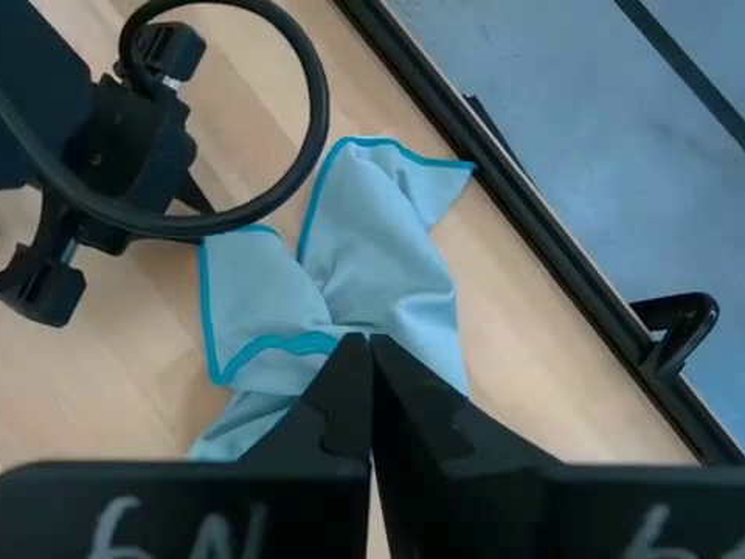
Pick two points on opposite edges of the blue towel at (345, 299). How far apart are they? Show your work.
Actual size ≈ 17.3 cm
Opposite edges: (202, 297), (455, 302)
Size in the image = √((455 − 202)² + (302 − 297)²) = 253 px
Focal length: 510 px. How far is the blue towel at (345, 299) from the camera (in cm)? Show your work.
Distance from the camera = focal length × actual size / size in the image = 510 × 17.3 / 253 = 34.9 cm
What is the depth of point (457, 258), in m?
0.39
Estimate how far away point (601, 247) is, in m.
1.30
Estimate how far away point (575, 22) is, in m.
1.42
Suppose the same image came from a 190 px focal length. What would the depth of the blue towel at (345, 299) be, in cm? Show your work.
Distance from the camera = focal length × actual size / size in the image = 190 × 17.3 / 253 = 13.0 cm
